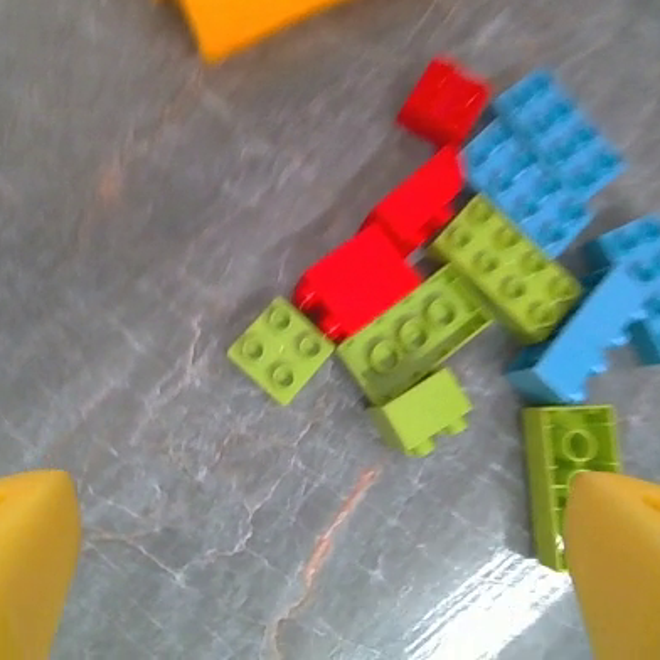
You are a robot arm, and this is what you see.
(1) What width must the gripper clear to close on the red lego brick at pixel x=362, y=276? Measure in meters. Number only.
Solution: 0.031
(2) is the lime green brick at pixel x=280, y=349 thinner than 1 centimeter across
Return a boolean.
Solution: False
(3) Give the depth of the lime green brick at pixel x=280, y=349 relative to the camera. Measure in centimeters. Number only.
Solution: 26.5
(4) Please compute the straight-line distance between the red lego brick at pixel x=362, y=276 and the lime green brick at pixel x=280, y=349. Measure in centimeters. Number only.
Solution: 4.4
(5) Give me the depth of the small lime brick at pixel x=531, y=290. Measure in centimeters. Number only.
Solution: 28.8
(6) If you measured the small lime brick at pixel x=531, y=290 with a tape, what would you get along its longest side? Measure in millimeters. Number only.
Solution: 63
